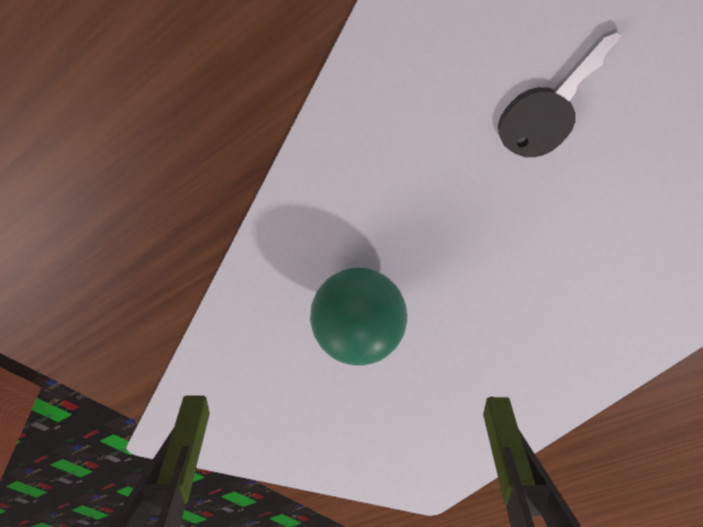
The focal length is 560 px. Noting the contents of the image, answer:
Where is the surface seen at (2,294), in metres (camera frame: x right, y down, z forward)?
(-0.154, 0.014, 0.246)

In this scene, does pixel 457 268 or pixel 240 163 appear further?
pixel 457 268

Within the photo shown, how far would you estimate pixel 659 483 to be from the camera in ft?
1.293

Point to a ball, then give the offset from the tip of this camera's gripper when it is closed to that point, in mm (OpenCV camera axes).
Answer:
[358,316], offset (4, -18, 58)

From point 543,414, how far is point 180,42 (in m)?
0.272

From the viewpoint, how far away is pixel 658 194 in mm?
212

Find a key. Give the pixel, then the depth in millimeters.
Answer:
[549,107], 182 millimeters

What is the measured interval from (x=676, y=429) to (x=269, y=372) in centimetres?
25.0

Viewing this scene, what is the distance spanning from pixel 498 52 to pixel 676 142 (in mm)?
76

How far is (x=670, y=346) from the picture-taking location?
28.0cm

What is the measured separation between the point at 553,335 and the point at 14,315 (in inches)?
9.97

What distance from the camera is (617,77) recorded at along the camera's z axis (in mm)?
179

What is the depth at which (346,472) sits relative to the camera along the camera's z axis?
37.1cm

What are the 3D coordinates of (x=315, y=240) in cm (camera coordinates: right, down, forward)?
(-1.4, -0.9, 22.6)

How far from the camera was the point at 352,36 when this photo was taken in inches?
6.62

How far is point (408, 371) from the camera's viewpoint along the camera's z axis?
11.46 inches

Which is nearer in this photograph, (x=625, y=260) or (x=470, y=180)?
(x=470, y=180)

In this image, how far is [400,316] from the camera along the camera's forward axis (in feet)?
0.711
